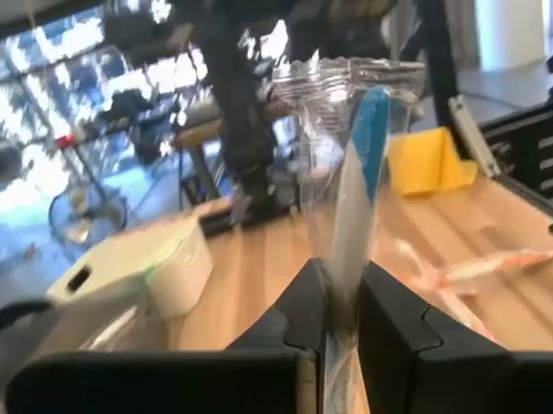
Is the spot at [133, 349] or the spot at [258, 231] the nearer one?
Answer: spot at [133, 349]
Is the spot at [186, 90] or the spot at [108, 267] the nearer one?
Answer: spot at [108, 267]
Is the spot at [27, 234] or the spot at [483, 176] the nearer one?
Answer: spot at [483, 176]
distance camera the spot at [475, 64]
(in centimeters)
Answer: 377.3
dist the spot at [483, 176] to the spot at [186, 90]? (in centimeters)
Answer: 370.4
